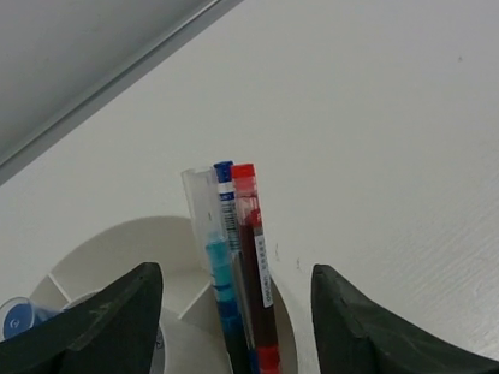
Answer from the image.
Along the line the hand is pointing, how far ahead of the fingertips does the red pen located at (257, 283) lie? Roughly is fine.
2 cm.
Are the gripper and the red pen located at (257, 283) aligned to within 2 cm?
No.
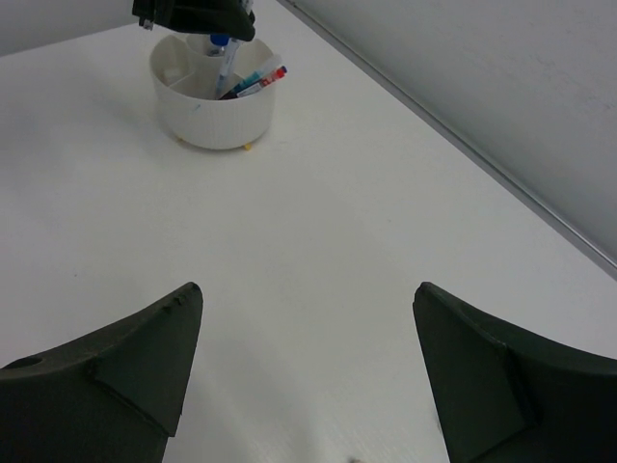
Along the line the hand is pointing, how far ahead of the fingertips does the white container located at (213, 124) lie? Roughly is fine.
30 cm.
